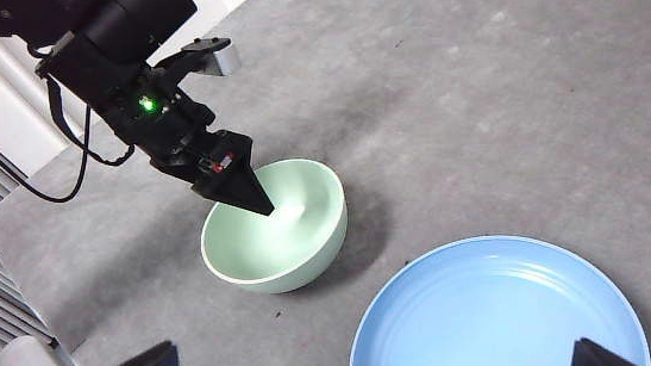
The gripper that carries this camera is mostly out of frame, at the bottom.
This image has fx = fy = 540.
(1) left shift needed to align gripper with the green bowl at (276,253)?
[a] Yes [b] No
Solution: a
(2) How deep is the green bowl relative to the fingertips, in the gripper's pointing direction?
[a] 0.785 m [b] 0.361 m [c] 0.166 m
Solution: b
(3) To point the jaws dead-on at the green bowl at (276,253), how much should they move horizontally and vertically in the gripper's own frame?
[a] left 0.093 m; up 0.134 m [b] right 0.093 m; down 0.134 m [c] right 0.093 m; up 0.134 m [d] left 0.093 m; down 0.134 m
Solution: d
